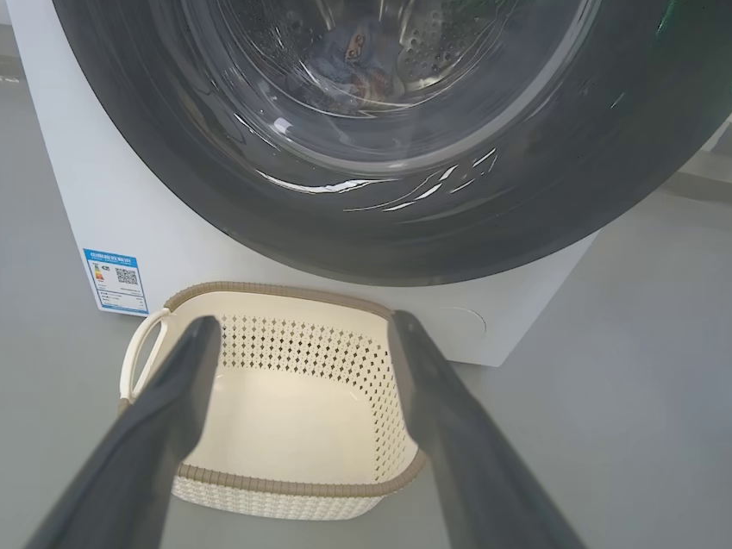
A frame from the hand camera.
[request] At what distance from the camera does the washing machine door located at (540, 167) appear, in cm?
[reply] I'd estimate 35.7 cm.
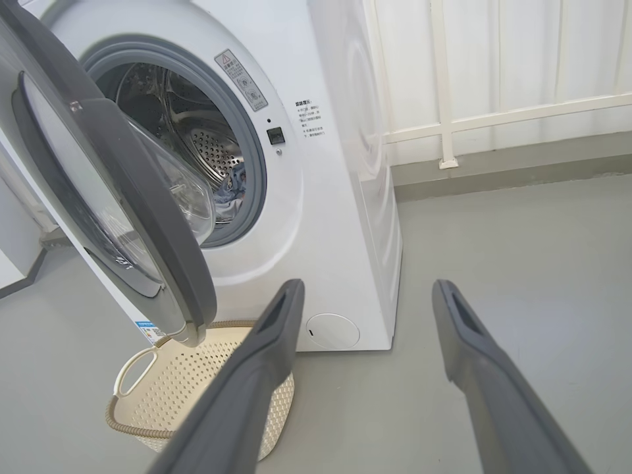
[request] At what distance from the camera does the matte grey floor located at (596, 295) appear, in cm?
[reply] I'd estimate 57.8 cm.
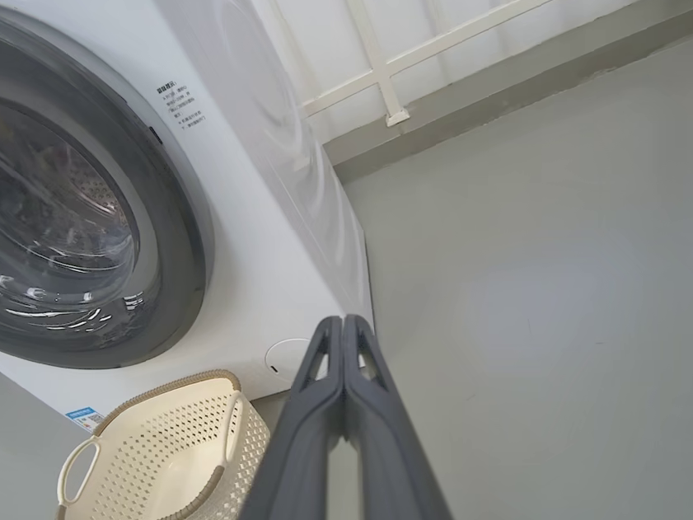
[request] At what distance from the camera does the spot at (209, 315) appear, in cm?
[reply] I'd estimate 55.8 cm.
